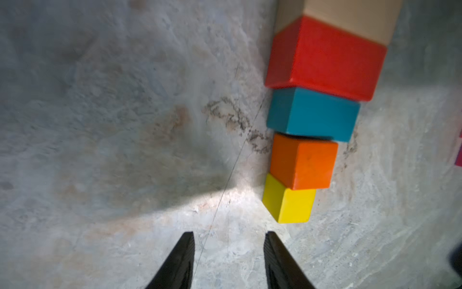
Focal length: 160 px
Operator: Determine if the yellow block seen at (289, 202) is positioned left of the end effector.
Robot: no
